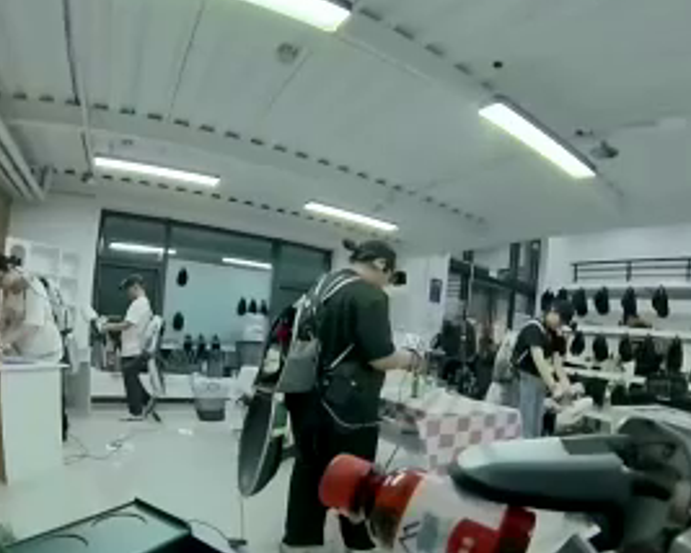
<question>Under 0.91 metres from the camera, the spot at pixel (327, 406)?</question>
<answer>Nope</answer>
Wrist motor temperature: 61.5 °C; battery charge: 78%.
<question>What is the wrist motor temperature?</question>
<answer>61.5 °C.</answer>
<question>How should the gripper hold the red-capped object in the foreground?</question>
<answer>Gently, around its body, without squeezing hard.</answer>
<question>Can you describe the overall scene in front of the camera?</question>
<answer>It is a bright indoor workspace with a pale ceiling and floor, where several people stand working at tables and counters. The person nearest the middle wears dark clothes, a cap and a backpack-like rig, and rows of dark items hang on racks at the right. In the foreground, a gripper is next to a red and white object.</answer>
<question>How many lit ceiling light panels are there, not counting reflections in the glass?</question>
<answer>There are four lit ceiling light panels.</answer>
